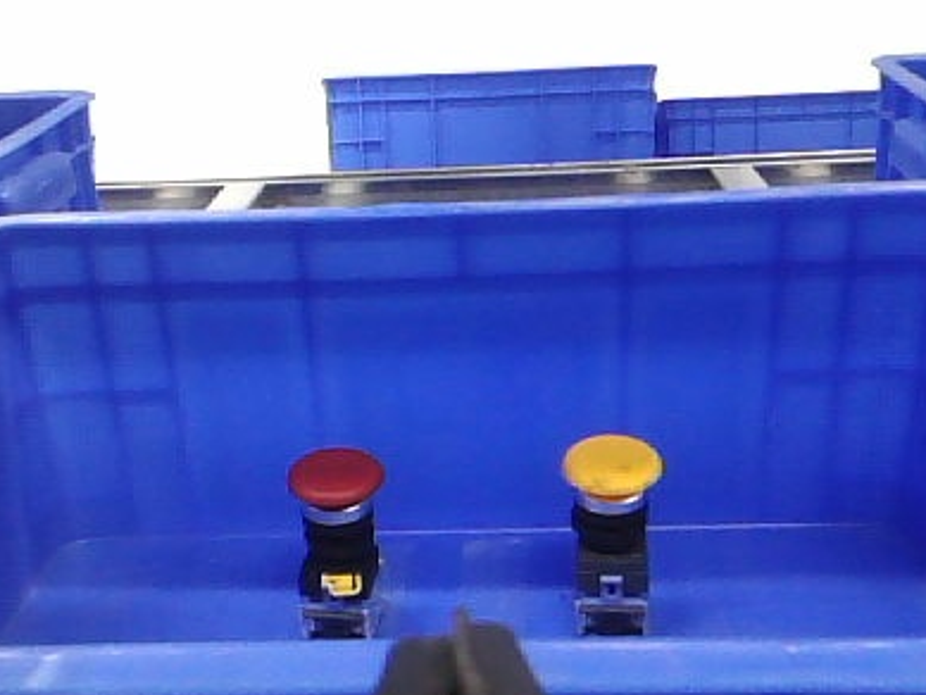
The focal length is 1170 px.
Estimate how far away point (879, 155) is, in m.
0.76
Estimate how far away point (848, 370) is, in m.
0.51
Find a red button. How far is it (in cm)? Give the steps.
Position in the image: (339, 474)
Edge pixels: (289, 478), (382, 478)
Span in the image = 382 − 289 = 93 px
True span ≈ 3.7 cm
Distance from the camera = focal length × true span ÷ span in the image = 1170 × 3.7 ÷ 93 = 46.5 cm
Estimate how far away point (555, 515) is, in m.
0.55
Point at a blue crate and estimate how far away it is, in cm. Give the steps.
Position in the image: (529, 115)
Edge pixels: (330, 125), (654, 111)
Span in the image = √((654 − 330)² + (125 − 111)²) = 324 px
True span ≈ 42.0 cm
Distance from the camera = focal length × true span ÷ span in the image = 1170 × 42.0 ÷ 324 = 151.7 cm
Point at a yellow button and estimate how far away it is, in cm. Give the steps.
Position in the image: (610, 467)
Edge pixels: (562, 466), (662, 466)
Span in the image = 662 − 562 = 100 px
True span ≈ 3.8 cm
Distance from the camera = focal length × true span ÷ span in the image = 1170 × 3.8 ÷ 100 = 44.5 cm
